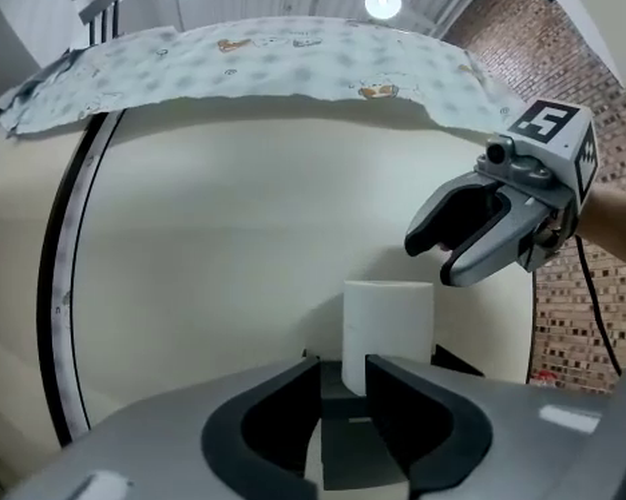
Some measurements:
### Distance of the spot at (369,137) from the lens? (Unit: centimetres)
29.0 cm.

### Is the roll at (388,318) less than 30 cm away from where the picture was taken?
Yes.

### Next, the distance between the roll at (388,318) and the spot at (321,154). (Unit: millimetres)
245 mm.

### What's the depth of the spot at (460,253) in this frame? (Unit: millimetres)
119 mm.

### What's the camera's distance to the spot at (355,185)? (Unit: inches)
10.8 in.

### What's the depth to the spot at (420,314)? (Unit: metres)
0.153 m.

